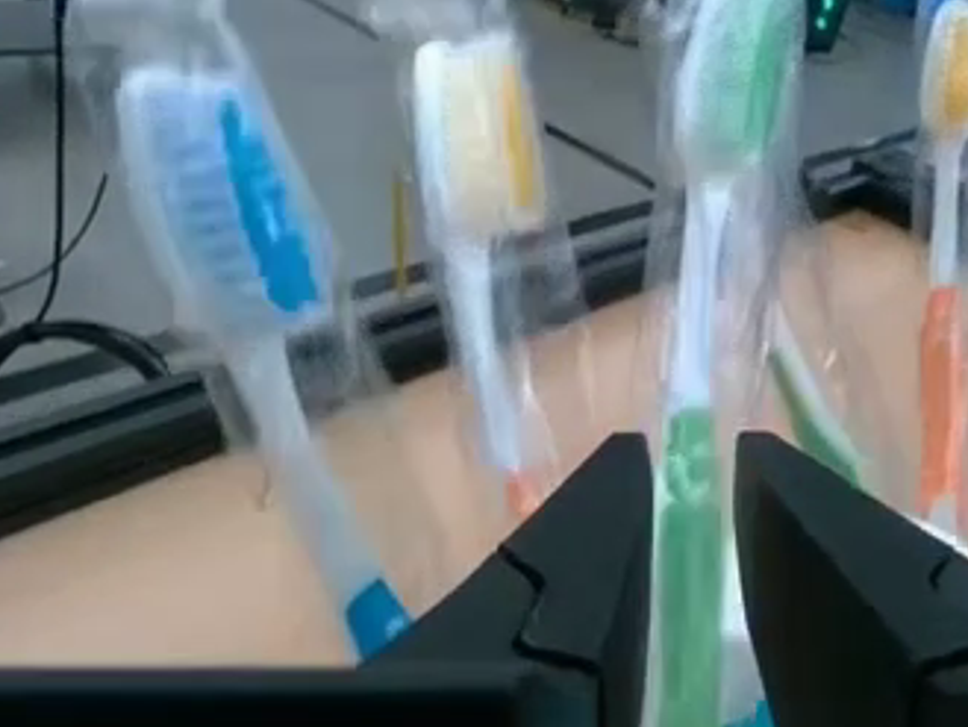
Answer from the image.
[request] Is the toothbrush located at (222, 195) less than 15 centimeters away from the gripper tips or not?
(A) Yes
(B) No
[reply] (A)
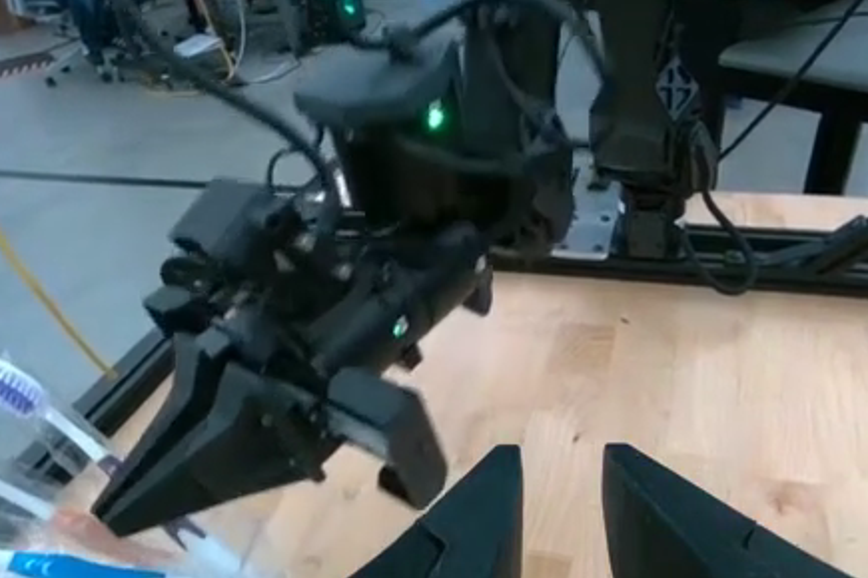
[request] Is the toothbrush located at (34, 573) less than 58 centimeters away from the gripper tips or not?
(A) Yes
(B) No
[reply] (A)
